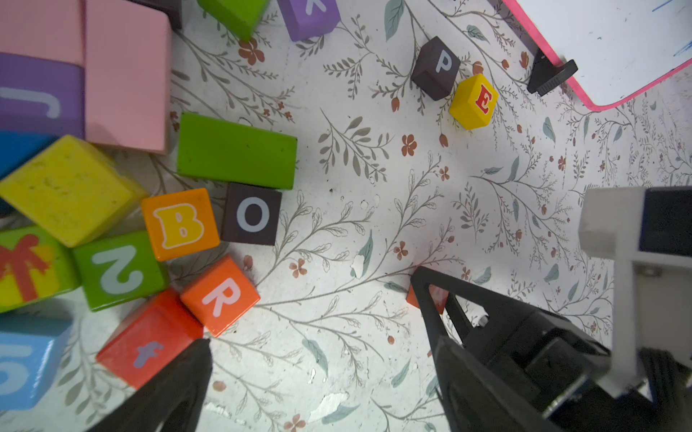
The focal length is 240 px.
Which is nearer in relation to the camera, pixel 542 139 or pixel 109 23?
pixel 109 23

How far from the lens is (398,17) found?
0.620ft

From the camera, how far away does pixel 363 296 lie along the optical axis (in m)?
0.191

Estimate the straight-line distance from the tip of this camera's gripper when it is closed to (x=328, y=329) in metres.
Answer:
0.091

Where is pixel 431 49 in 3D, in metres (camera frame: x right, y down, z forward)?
(0.079, -0.119, 0.187)

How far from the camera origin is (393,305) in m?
0.204

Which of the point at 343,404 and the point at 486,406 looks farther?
the point at 343,404

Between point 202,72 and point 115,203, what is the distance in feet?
0.267

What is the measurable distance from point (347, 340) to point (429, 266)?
0.095 meters

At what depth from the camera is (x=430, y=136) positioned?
209 millimetres

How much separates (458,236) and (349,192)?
124mm

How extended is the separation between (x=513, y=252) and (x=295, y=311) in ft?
0.813

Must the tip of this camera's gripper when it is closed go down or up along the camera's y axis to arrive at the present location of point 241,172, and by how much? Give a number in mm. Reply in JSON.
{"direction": "up", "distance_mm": 72}

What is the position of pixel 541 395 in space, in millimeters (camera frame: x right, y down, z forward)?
(90, 72, 102)

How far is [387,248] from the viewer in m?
0.198

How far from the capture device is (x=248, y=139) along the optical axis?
0.439ft

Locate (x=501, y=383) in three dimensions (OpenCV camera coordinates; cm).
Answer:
(4.8, 4.4, 6.7)

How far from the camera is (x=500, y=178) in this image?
250mm

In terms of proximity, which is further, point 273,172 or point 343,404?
point 343,404

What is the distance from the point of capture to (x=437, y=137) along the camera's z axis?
0.695ft

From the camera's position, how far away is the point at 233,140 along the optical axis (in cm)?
13.1

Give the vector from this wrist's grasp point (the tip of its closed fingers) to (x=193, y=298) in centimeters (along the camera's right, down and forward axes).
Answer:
(-7.0, -0.9, 3.1)

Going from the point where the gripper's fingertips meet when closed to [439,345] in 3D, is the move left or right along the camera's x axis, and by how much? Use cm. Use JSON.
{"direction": "right", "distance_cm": 4.3}

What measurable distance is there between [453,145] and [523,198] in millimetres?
121

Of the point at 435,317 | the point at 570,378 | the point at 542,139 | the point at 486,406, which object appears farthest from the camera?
the point at 542,139

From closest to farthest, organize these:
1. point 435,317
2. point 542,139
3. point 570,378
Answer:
1. point 570,378
2. point 435,317
3. point 542,139

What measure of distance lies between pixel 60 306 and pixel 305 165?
0.468 feet
